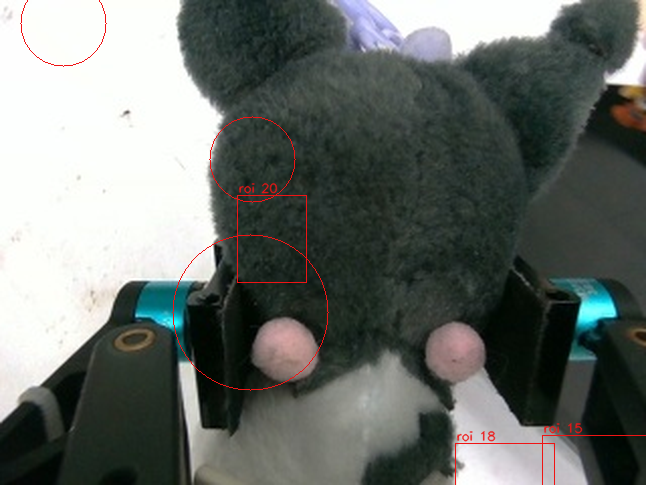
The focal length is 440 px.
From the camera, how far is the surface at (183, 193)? Maybe 25.7cm.
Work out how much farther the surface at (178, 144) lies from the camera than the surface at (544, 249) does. About 3.8cm.
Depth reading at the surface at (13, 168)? About 27.5cm from the camera.
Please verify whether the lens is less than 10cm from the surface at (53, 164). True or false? False
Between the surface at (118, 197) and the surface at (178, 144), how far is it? About 4.8cm.
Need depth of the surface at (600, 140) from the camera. The depth is 23.1cm.
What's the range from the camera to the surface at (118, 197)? Roughly 26.2cm from the viewpoint.
